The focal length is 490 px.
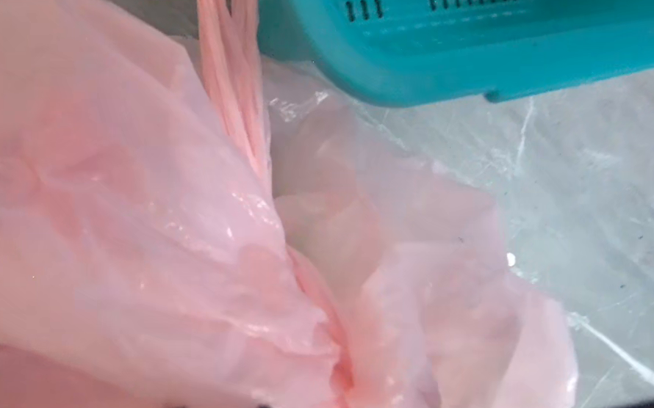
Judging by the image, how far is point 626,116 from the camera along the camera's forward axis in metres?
0.367

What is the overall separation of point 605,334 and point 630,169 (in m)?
0.101

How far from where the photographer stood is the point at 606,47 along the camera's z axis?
199 millimetres

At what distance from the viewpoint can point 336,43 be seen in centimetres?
14.2

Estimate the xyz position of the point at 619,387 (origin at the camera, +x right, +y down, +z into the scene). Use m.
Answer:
(0.171, 0.103, 0.357)

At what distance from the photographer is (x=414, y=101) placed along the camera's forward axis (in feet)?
0.518

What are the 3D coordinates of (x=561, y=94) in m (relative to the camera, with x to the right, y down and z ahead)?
(0.139, -0.065, 0.336)

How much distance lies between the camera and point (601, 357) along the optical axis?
348 millimetres

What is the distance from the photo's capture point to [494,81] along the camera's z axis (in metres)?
0.176

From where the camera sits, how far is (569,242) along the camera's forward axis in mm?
336

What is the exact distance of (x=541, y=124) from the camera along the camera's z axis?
1.073 feet

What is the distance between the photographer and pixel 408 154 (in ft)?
0.882

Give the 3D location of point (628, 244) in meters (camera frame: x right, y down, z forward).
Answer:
(0.185, 0.022, 0.365)
